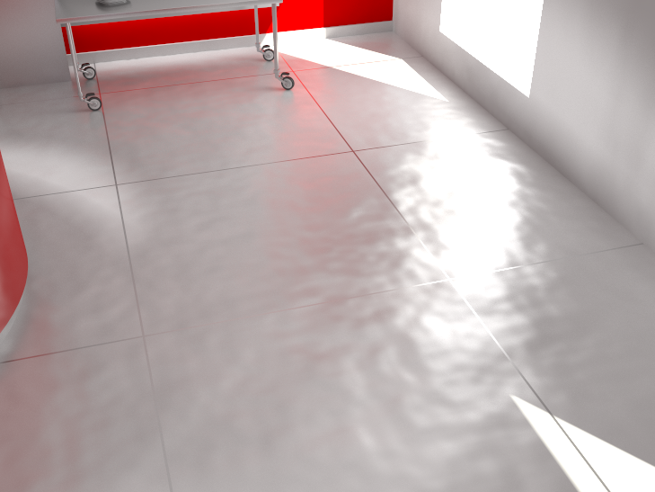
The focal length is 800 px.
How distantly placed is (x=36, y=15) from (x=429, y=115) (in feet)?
9.76

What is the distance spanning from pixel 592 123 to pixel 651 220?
689 mm

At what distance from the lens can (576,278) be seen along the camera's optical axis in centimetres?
395

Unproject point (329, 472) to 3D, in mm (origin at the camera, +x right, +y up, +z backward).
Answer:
(6, -834, -2910)

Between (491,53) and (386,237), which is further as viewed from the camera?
(491,53)

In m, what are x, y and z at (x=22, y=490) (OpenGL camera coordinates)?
(-1.10, -0.88, -2.84)

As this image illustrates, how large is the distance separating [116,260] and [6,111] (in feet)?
7.45

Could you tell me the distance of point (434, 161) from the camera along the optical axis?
5.03 meters

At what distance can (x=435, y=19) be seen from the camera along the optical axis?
627cm

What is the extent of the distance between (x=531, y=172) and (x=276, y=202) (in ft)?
5.19

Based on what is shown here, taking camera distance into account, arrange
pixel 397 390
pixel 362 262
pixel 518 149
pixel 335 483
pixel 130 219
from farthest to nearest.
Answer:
pixel 518 149 → pixel 130 219 → pixel 362 262 → pixel 397 390 → pixel 335 483

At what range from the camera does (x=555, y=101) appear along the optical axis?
481 cm

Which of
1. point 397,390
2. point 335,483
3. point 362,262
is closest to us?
point 335,483

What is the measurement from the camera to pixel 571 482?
113 inches

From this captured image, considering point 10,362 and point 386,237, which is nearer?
point 10,362

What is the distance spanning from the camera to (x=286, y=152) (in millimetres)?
5142

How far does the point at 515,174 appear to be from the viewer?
4876mm

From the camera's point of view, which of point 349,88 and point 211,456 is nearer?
point 211,456

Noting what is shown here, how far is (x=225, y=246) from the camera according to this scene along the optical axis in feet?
13.8

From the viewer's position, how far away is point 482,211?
14.8 ft

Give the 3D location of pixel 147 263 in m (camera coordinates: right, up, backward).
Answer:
(-0.92, -0.09, -4.07)

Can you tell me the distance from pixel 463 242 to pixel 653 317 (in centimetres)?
102

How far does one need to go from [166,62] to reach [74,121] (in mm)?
1254
